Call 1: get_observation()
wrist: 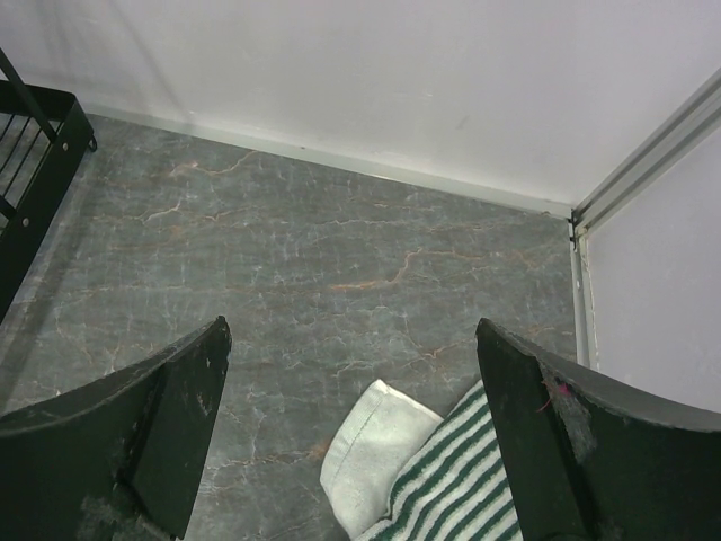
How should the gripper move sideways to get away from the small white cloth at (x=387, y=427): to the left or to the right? Left
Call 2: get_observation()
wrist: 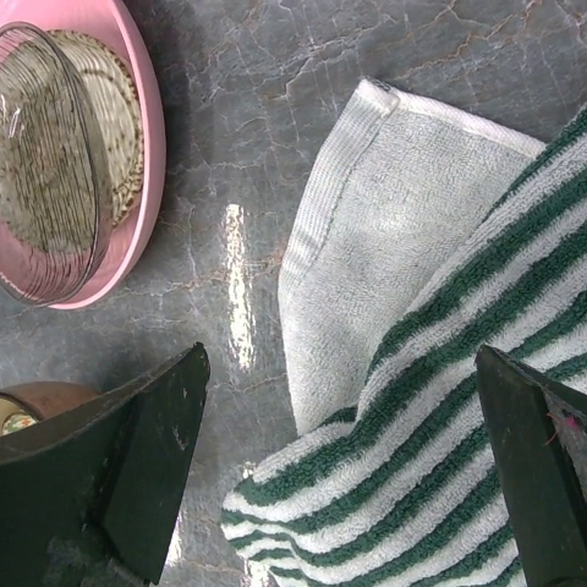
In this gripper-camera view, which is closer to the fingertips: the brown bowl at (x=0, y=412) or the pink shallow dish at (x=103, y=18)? The pink shallow dish
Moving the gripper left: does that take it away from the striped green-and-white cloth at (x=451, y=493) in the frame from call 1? Yes
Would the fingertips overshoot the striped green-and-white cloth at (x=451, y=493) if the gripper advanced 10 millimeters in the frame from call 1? No
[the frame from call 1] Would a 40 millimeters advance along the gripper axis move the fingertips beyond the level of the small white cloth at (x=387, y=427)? No
